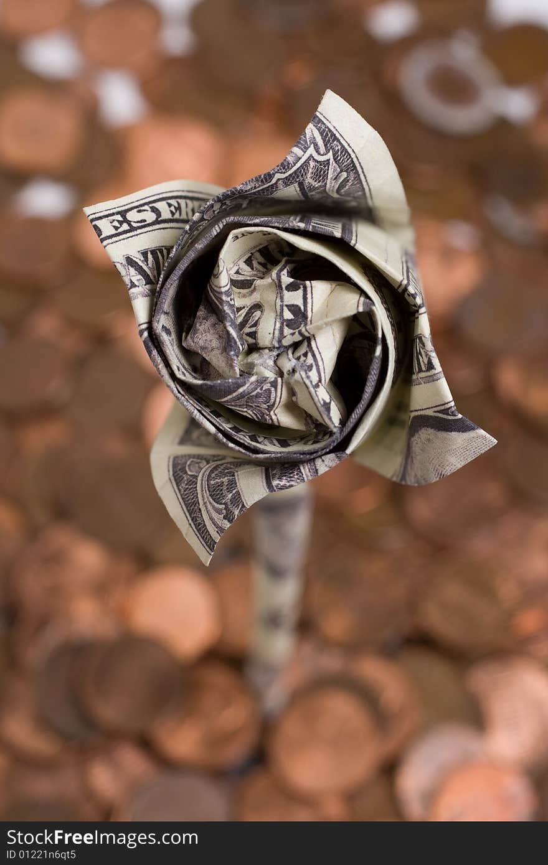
The folded dollar bill — how wide is it in reality?
=> 5.1 cm
The rolled banknote stem — how wide is it in reality?
=> 0.9 cm
What depth does the camera see the rolled banknote stem at?
=> 23.8 cm
